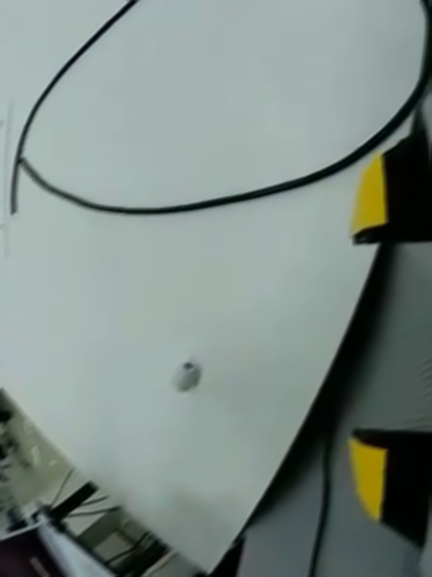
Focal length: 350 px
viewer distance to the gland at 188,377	0.356 metres
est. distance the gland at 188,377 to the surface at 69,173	0.292 metres
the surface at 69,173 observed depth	0.396 metres
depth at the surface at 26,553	0.483 metres
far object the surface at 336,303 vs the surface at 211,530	The surface at 211,530
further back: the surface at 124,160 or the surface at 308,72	The surface at 124,160
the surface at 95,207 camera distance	0.377 metres
